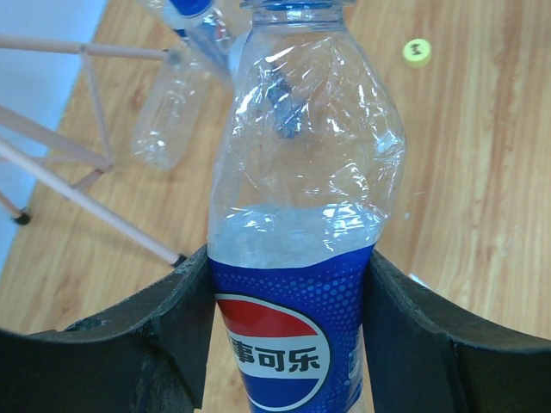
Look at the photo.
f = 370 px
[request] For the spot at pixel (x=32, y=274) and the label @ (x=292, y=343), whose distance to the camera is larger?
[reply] spot at pixel (x=32, y=274)
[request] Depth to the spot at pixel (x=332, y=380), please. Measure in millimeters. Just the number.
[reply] 132
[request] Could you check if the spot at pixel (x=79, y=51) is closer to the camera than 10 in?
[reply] No.
